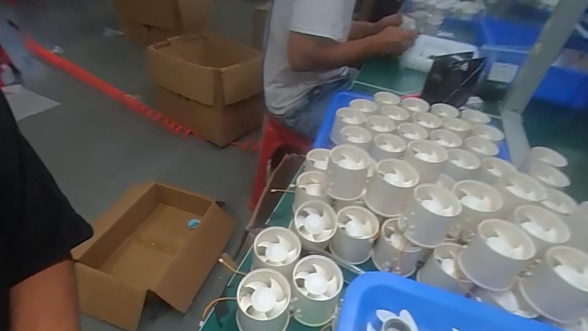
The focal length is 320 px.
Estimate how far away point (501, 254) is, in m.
0.31
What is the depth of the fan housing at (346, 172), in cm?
42.0
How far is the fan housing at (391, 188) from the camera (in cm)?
40.4
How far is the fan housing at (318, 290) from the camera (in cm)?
34.6
